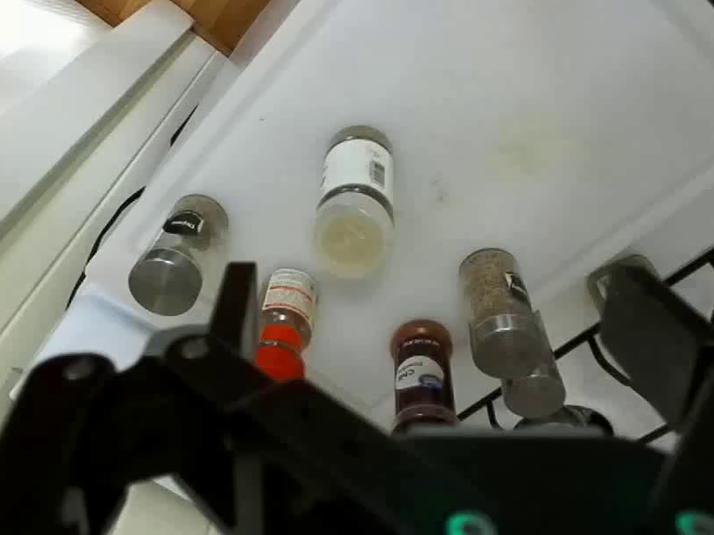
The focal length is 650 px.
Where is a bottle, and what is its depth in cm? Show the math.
Position in the image: (420, 339)
Endpoints: (394, 377), (449, 373)
Size in pixels = sqrt((449 - 394)**2 + (377 - 373)**2) = 55 px
Actual size ~ 3.9 cm
Depth = focal length * actual size / size in pixels = 650 * 3.9 / 55 = 46.1 cm
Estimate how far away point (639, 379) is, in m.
0.143
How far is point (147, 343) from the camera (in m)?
0.564
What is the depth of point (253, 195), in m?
0.465
